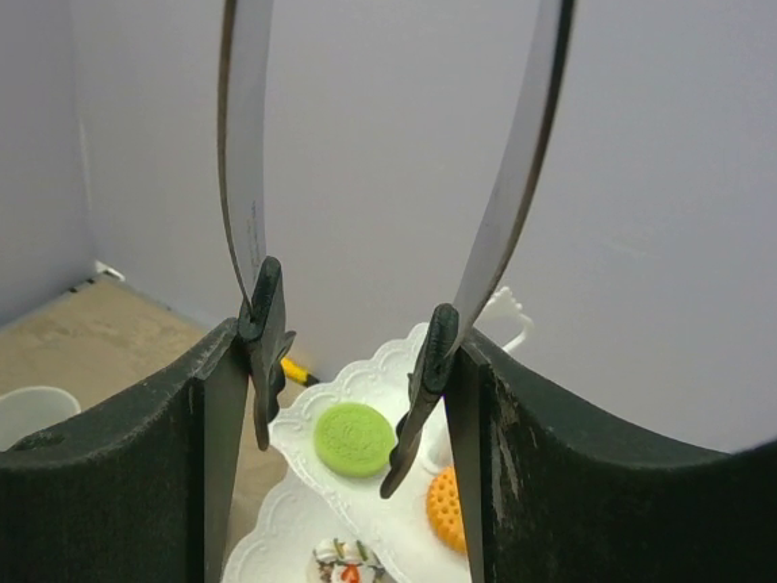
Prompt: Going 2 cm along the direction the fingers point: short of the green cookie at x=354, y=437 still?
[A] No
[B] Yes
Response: B

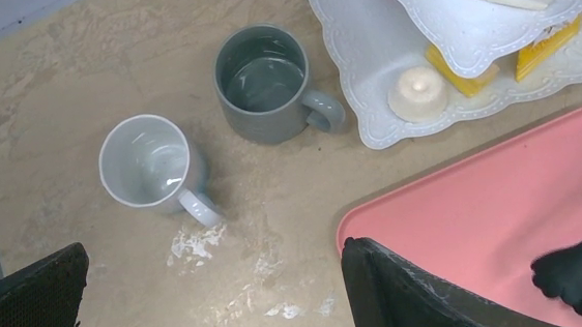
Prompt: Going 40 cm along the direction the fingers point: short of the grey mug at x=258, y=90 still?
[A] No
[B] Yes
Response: A

